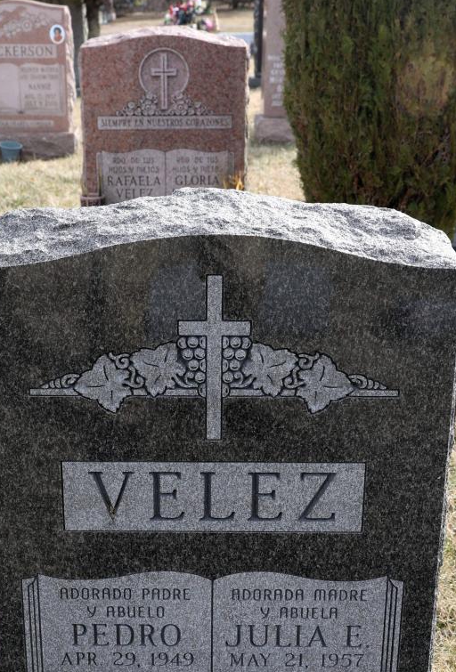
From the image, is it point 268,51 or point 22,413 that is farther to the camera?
point 268,51

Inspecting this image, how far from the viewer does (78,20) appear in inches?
660

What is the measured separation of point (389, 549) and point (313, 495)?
21 cm

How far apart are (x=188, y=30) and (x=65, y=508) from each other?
4.90 meters

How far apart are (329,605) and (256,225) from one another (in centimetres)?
82

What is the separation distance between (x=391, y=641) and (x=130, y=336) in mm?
884

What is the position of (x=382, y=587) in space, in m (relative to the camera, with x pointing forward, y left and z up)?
(2.13, -0.33, -0.54)

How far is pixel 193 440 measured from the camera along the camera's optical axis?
6.66 feet

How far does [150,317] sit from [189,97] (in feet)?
15.1

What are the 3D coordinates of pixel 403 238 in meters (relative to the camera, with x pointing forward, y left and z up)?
(2.09, -0.36, 0.20)

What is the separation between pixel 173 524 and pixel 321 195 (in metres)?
4.45

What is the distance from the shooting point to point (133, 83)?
6314mm

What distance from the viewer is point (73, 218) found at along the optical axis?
7.01 ft

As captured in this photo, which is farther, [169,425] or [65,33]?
[65,33]

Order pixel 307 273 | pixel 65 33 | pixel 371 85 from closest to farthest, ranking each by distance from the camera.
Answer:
pixel 307 273 < pixel 371 85 < pixel 65 33

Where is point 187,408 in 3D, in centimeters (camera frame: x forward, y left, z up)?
(201, 8, -14)

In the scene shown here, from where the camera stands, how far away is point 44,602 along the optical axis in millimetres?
2136

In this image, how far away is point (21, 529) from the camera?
208cm

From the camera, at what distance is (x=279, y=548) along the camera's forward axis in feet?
6.92

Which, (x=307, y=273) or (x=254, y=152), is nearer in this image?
(x=307, y=273)

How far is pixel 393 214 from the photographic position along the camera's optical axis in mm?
2290

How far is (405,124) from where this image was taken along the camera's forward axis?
5.92 metres

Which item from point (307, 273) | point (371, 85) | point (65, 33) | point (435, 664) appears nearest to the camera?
point (307, 273)
